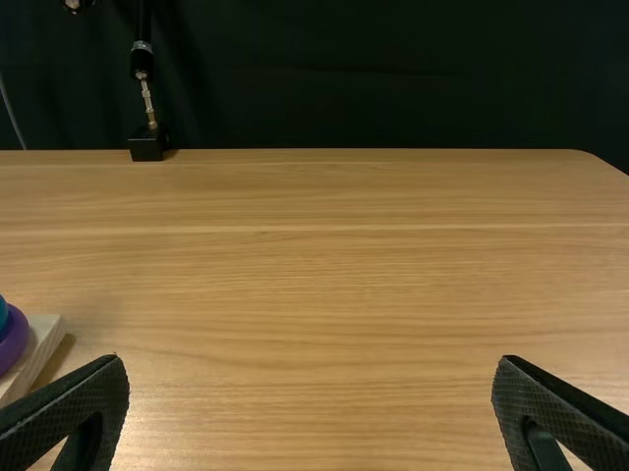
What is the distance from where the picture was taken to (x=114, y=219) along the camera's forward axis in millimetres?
433

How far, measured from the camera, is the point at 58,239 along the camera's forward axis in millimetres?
399

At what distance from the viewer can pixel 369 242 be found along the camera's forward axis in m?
0.397

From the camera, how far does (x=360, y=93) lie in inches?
26.43

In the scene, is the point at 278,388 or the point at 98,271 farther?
the point at 98,271

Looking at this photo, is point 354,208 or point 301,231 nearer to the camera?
point 301,231

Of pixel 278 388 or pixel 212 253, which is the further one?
pixel 212 253

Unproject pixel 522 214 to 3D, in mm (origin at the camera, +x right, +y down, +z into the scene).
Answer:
(251, -27, 444)

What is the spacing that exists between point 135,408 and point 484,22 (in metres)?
0.704

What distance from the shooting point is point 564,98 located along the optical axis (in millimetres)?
667

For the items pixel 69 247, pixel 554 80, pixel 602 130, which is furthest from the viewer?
pixel 602 130

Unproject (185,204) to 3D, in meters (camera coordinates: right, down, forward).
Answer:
(-0.149, -0.040, 0.461)

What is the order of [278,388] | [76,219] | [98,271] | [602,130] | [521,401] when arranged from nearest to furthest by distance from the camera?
[521,401] → [278,388] → [98,271] → [76,219] → [602,130]

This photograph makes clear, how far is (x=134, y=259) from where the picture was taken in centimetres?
37.2

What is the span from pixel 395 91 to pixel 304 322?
0.510m

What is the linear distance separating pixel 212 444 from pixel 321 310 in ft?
0.427

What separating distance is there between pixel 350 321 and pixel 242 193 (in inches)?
9.59

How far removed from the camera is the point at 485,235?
16.08 inches

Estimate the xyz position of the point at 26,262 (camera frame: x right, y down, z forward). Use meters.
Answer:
(-0.275, 0.025, 0.367)

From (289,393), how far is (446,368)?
0.371ft

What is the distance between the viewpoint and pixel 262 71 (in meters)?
0.654

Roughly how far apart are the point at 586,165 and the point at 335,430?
0.563 m

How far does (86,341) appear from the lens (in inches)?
11.36
